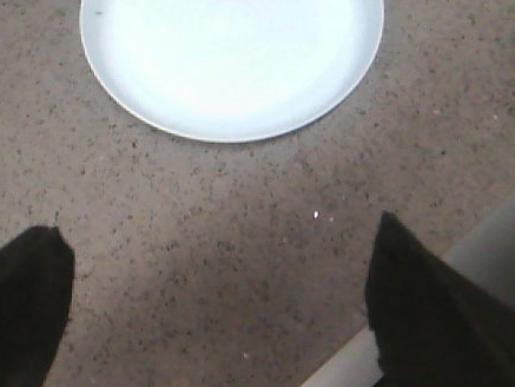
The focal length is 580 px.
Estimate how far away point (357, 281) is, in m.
0.30
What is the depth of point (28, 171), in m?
0.33
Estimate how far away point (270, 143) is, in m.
0.33
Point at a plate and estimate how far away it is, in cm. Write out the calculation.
Location: (233, 7)
Edge pixels: (80, 17), (382, 17)
Span in pixels = 382 - 80 = 302 px
Actual span: about 18.1 cm
Distance = focal length * actual span / span in pixels = 580 * 18.1 / 302 = 34.8 cm
